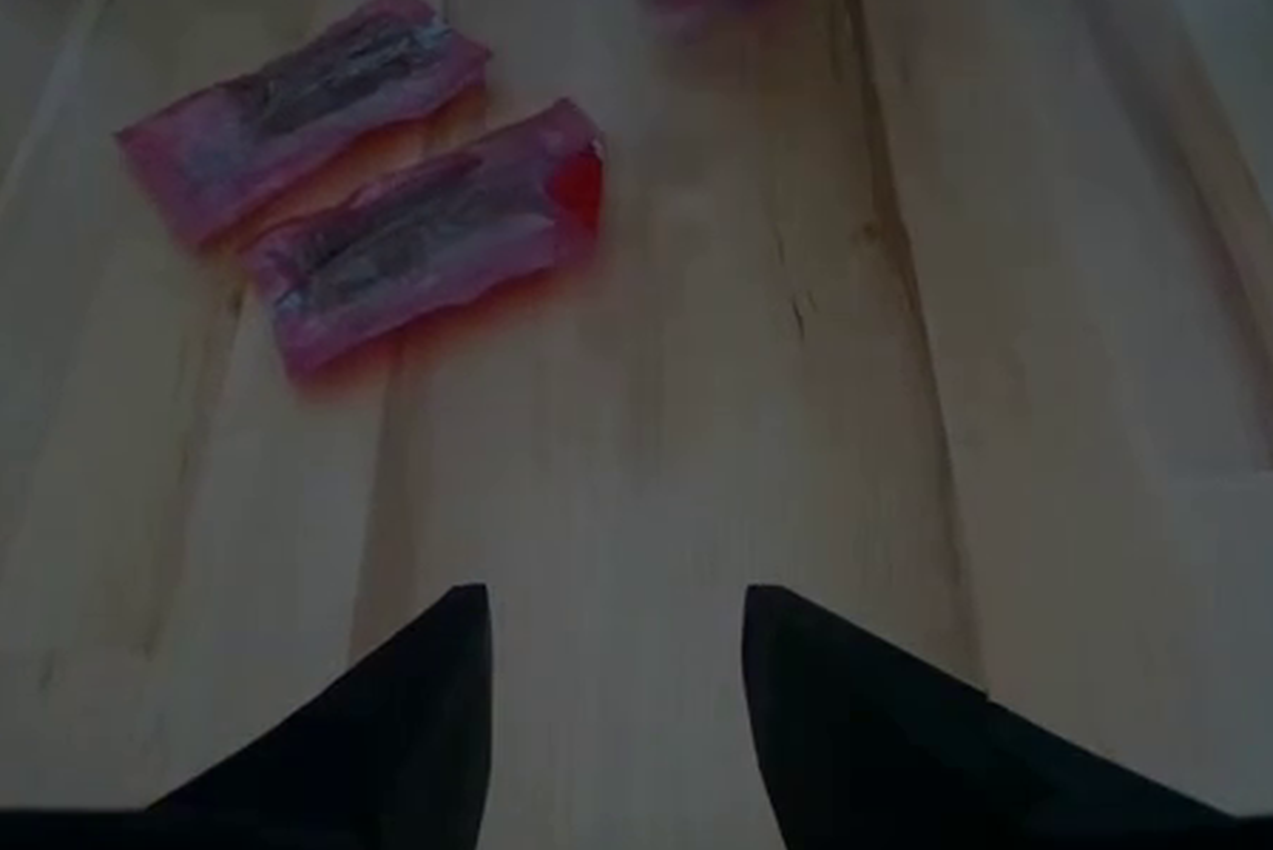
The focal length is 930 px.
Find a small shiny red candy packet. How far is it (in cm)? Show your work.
Pixel: (231, 146)
Edge pixels: (152, 192), (448, 28)
Size in pixels = sqrt((448 - 152)^2 + (192 - 28)^2) = 338 px
Physical size ≈ 10.8 cm
Depth = focal length * physical size / size in pixels = 930 * 10.8 / 338 = 29.7 cm
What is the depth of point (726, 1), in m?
0.299
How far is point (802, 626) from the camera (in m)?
0.092
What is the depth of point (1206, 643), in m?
0.191
